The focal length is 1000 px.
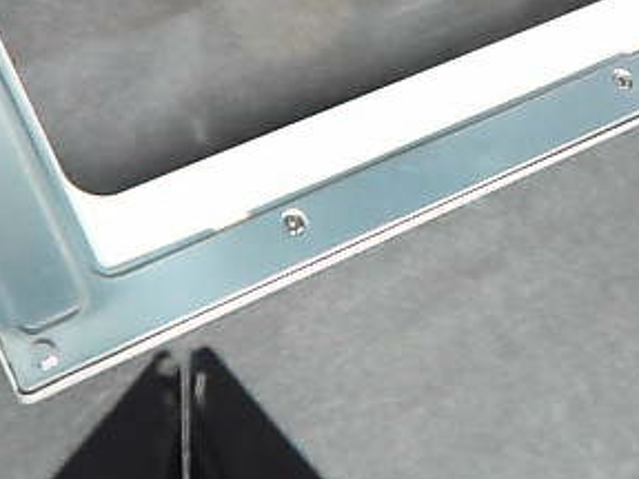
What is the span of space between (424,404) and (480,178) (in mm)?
73

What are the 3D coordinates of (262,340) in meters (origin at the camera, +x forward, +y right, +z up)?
(0.307, -0.017, -0.030)

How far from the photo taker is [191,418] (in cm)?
10.1

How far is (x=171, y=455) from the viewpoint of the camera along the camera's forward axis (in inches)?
3.73

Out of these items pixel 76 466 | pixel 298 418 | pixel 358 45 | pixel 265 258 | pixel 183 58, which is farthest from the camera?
pixel 358 45

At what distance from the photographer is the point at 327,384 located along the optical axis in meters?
0.310

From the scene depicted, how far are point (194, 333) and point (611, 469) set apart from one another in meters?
0.135

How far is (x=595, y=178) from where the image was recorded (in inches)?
14.28

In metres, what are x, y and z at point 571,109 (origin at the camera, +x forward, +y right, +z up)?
(0.313, 0.075, 0.039)

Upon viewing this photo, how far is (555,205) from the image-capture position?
354 mm

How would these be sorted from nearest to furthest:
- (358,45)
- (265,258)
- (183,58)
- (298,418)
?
(265,258) < (298,418) < (183,58) < (358,45)

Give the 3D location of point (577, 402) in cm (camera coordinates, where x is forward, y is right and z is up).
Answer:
(33.5, 7.9, -5.0)

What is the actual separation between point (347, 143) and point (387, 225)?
0.027m

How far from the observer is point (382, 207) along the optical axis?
282mm

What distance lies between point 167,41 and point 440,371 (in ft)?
0.447

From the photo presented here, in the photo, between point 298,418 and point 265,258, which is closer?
point 265,258

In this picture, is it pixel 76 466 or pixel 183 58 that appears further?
pixel 183 58

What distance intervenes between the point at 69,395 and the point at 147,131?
0.280ft

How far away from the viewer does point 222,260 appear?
10.42 inches

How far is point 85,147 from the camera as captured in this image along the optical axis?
12.01 inches

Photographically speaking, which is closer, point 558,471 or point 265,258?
point 265,258

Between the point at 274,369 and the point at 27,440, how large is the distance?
0.075 meters

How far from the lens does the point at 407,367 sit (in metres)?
0.320
